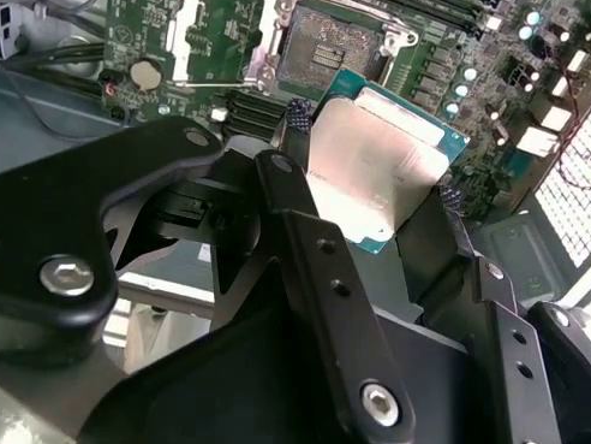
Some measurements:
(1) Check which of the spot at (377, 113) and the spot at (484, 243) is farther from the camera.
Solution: The spot at (484, 243).
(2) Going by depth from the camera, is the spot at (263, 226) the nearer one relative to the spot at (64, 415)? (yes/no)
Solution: No.
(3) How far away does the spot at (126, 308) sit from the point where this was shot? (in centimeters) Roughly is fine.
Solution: 47 cm.
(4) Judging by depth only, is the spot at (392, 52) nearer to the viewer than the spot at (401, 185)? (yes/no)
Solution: No.
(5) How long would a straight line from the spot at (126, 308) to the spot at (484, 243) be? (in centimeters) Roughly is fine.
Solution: 33 cm.
